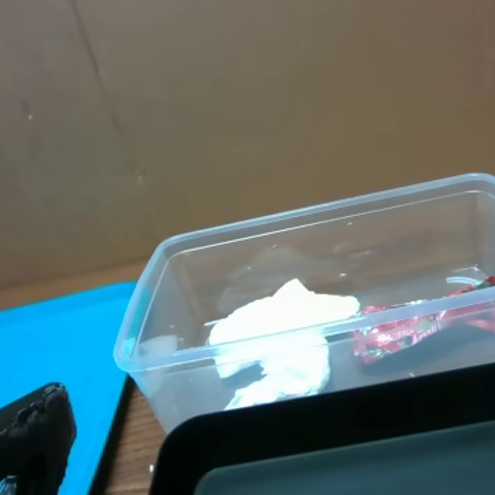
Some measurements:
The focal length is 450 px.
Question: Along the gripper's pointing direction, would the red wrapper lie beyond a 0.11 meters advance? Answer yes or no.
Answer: Yes.

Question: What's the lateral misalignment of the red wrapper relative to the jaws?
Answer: 0.063 meters right.

